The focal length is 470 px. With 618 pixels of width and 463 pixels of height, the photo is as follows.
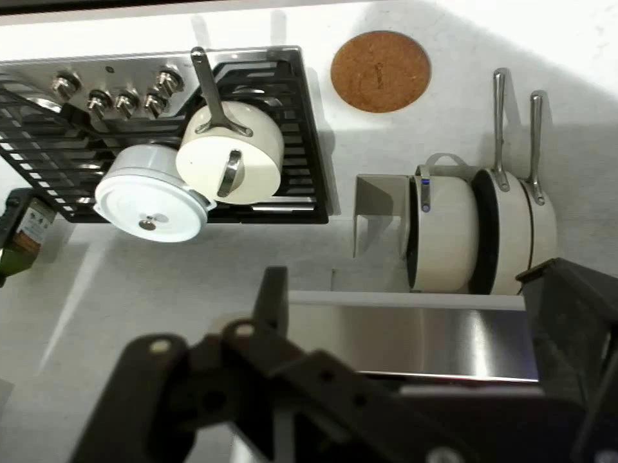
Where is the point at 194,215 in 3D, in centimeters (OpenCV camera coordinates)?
(-24.9, -3.4, 104.2)

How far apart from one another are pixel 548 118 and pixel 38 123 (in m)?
1.07

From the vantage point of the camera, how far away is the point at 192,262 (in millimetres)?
1302

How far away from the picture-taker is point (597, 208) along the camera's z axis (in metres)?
1.14

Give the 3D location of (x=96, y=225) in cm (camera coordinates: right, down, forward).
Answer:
(-63.0, -1.8, 142.5)

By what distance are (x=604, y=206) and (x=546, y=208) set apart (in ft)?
0.98

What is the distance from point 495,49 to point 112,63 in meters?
0.70

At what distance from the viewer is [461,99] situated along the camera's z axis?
907mm

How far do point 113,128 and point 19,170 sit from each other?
1.117 feet

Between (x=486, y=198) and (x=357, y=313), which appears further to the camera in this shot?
(x=486, y=198)

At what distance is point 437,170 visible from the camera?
1.09 metres

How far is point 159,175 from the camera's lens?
976 millimetres

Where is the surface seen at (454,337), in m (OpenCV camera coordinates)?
(0.155, 0.113, 0.495)

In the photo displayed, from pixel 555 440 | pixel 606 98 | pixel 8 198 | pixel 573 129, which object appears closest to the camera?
pixel 555 440

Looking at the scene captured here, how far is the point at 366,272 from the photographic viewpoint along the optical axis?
1207mm

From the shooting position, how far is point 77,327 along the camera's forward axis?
4.100ft

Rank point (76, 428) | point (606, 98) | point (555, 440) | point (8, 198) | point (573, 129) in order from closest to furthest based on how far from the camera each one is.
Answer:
point (555, 440) → point (606, 98) → point (573, 129) → point (76, 428) → point (8, 198)

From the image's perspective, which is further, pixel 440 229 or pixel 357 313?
pixel 440 229

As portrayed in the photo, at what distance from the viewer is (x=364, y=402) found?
0.08m

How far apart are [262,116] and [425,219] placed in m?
0.38

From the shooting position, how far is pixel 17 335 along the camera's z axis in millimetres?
1267

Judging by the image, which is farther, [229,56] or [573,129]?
[573,129]

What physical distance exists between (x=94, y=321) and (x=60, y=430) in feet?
0.87
